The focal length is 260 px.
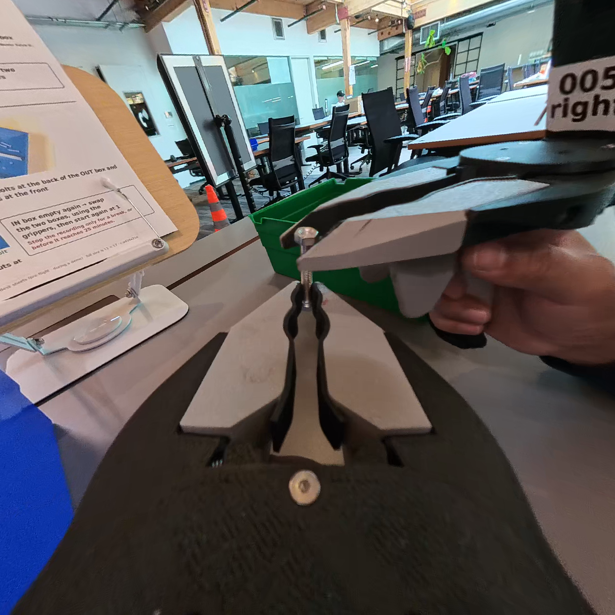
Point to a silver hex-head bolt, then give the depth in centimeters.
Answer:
[306, 235], 12.1 centimeters

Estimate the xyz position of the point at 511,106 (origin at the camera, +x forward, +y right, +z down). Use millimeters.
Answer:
(2086, 1649, -1625)

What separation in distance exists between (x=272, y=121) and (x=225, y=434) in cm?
313.5

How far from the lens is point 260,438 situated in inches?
2.77

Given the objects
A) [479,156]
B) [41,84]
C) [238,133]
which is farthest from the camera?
[238,133]

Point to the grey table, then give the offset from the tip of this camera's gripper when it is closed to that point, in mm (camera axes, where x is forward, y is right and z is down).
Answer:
(539, 432), offset (31, 166, 104)

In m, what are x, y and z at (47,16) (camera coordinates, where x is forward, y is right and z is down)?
(4.130, -4.155, -4.663)

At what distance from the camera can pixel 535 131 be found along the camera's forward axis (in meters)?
1.215

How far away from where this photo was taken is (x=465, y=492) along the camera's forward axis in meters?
0.053

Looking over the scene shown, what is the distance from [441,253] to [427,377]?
0.168ft

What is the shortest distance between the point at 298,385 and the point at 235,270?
302 millimetres

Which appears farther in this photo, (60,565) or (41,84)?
(41,84)

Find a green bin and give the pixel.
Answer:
[299,213]

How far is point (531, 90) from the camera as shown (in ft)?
9.309

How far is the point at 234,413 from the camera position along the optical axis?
6.7 centimetres

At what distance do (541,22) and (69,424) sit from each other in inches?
329.00

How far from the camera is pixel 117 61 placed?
16.294ft

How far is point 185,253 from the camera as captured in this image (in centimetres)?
60.6

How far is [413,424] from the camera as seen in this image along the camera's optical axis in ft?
0.214

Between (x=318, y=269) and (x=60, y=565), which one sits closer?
(x=60, y=565)
